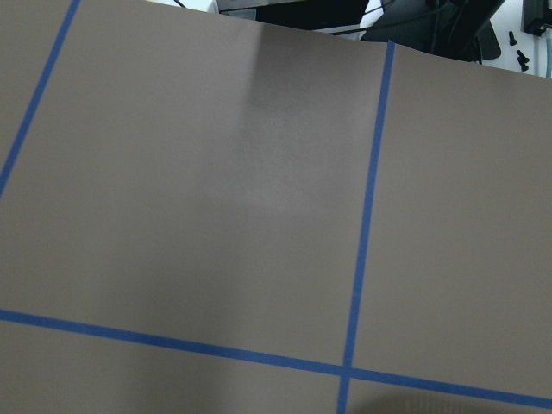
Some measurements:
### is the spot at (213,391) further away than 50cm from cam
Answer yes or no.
No.

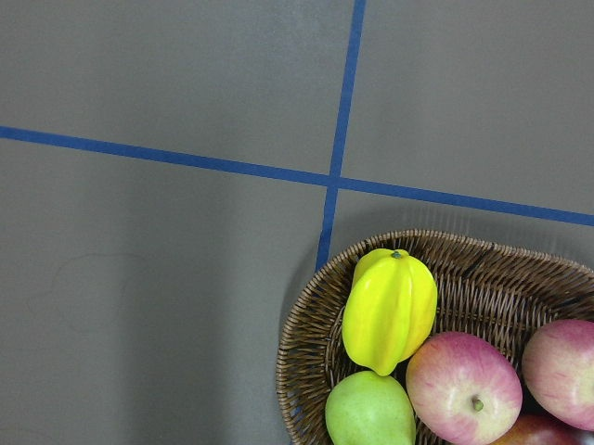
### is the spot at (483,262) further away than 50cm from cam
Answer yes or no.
No.

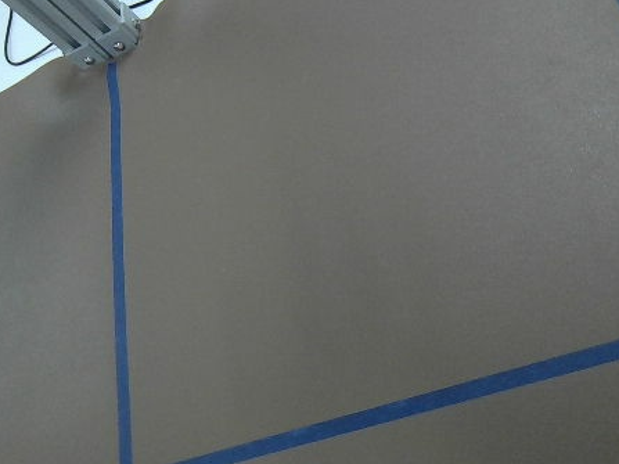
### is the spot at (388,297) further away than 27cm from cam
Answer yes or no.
Yes.

